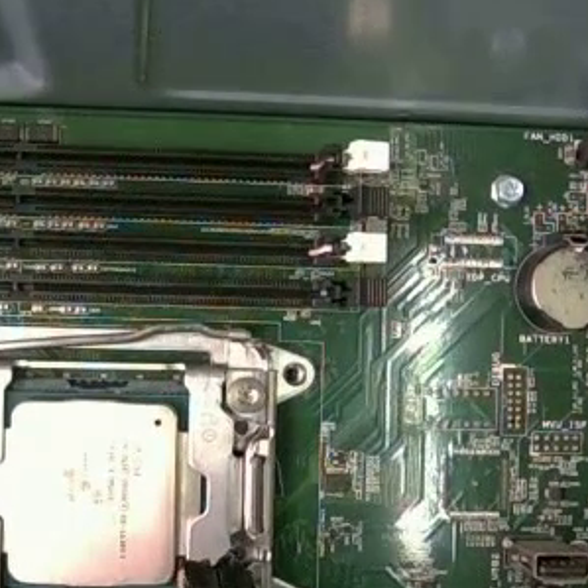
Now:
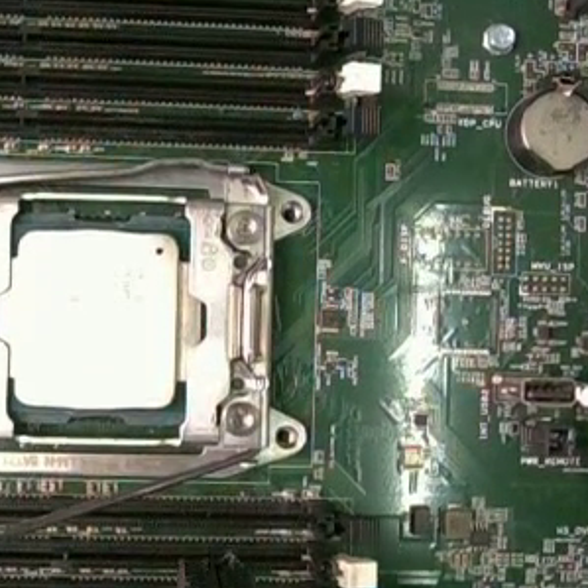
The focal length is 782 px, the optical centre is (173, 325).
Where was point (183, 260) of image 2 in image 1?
[182, 430]
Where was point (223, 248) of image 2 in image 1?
[223, 418]
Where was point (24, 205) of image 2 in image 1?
[18, 372]
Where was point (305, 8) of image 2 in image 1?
[308, 166]
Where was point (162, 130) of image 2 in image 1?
[160, 292]
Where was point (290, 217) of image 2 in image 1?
[292, 378]
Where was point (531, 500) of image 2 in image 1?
out of view
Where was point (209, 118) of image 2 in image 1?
[209, 279]
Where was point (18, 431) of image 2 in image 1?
out of view
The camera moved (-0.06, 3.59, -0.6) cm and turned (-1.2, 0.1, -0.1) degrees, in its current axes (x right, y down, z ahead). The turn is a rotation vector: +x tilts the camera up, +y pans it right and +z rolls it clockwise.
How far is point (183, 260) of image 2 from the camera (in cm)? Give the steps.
Same point in image 1: (182, 430)
Lens distortion: small
Corrected for the turn = (182, 430) rotated by (1.2, -0.1, 0.1) degrees = (180, 413)
Parallax in y = 413 - 260 = 153 px
Pixels from centre = 413 - 325 = 88 px
Depth = (focal length * move down - pixels from centre * move ahead) / parallax = (782 * 3.59 - 88 * (-0.6)) / 153 = (2807.38 - (-52.8)) / 153 = 2860.18 / 153 = 18.7 cm
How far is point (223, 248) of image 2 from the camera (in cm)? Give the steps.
Same point in image 1: (223, 418)
Lens distortion: small
Corrected for the turn = (223, 418) rotated by (1.2, -0.1, 0.1) degrees = (221, 402)
Parallax in y = 402 - 248 = 154 px
Pixels from centre = 402 - 325 = 77 px
Depth = (focal length * move down - pixels from centre * move ahead) / parallax = (782 * 3.59 - 77 * (-0.6)) / 154 = (2807.38 - (-46.2)) / 154 = 2853.58 / 154 = 18.5 cm
